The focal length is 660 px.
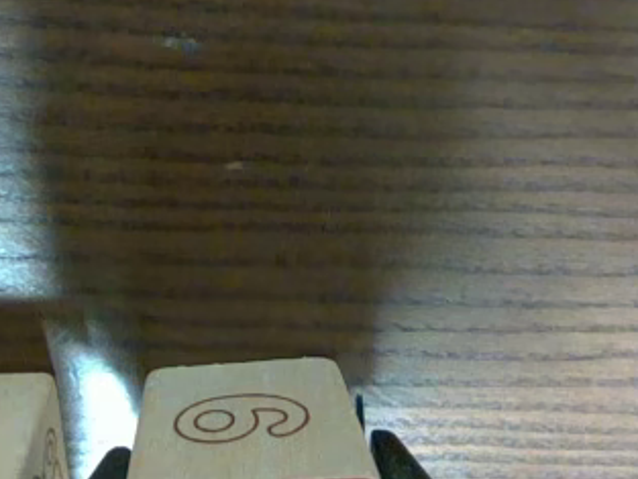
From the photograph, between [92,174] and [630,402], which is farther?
[630,402]

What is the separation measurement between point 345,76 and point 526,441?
7.1 cm

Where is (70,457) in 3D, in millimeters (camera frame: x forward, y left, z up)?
(104, 41, -36)

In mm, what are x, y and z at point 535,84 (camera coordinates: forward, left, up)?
(93, -28, 20)

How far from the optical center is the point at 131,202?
0.291 feet

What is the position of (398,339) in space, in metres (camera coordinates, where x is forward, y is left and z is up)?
(0.105, -0.012, -0.016)

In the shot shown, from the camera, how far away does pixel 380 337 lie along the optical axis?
0.342ft

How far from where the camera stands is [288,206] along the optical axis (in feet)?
0.306

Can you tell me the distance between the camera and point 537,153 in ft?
0.317

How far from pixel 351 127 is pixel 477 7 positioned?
0.070 feet

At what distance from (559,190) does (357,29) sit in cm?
3.8

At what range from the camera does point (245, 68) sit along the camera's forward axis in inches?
3.33

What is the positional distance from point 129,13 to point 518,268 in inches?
2.61

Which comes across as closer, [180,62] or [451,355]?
[180,62]

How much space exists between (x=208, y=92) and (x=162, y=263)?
0.99 inches

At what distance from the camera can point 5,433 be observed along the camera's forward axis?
0.274 ft

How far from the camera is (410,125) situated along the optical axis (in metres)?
0.092

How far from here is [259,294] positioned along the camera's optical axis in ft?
0.321

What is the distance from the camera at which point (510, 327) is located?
0.108 m
